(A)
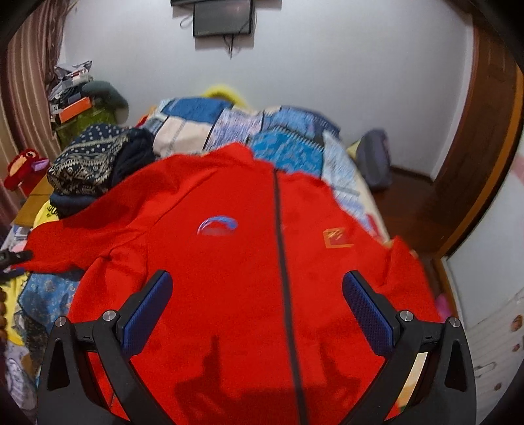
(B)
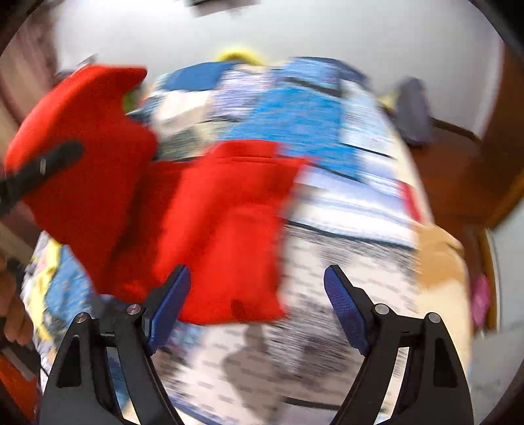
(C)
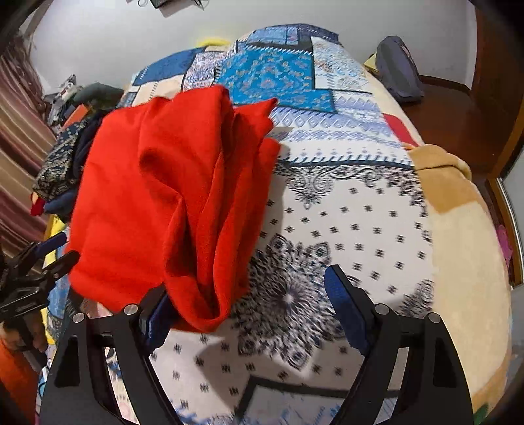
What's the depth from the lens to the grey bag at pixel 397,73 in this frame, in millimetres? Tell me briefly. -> It's about 749 millimetres away.
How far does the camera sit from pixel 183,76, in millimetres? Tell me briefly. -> Roughly 468 millimetres.
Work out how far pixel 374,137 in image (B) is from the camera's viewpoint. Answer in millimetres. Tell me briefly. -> Its depth is about 372 millimetres.
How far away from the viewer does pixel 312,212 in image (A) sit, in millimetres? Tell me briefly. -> I'd estimate 362 millimetres.
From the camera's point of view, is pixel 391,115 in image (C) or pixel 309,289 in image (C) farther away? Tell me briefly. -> That would be pixel 391,115 in image (C).
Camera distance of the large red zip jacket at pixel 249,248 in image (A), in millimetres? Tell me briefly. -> 286 millimetres, roughly.
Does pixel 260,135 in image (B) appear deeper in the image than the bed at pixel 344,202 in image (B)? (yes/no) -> Yes
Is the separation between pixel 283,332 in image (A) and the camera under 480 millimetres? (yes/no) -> Yes
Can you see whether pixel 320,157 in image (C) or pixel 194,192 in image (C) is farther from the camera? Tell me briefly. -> Pixel 320,157 in image (C) lies farther out.
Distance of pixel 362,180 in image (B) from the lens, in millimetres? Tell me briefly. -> I'd say 305 millimetres.
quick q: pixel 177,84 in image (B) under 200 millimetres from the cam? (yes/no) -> No
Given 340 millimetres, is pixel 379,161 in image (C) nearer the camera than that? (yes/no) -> Yes
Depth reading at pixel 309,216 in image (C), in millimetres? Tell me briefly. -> It's roughly 180 millimetres from the lens.
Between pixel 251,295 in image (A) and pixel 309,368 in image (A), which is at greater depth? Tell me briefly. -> The farther one is pixel 251,295 in image (A).
